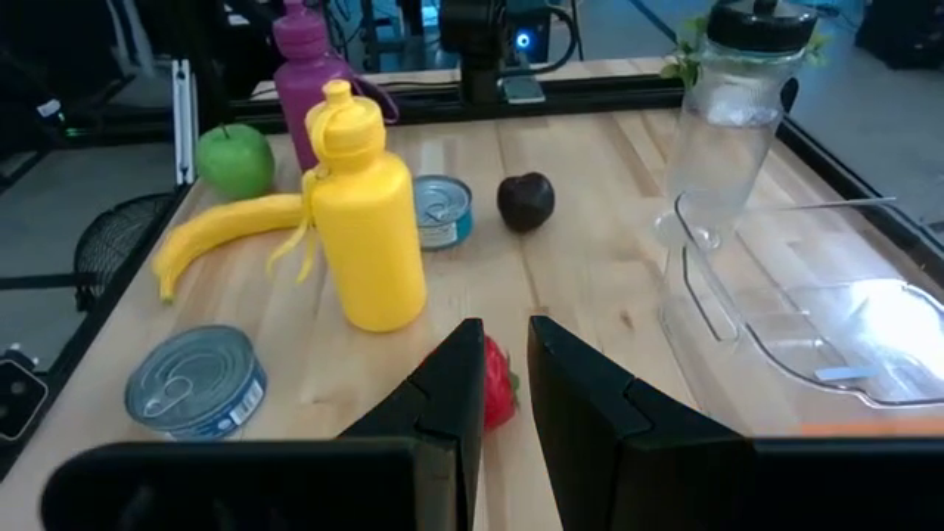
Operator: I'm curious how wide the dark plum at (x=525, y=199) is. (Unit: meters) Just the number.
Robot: 0.053
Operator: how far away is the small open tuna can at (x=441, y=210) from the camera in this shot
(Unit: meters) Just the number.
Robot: 0.466
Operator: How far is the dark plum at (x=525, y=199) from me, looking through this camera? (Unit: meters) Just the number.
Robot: 0.453
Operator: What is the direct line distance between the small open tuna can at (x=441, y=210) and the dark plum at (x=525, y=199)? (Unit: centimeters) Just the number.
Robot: 8.1
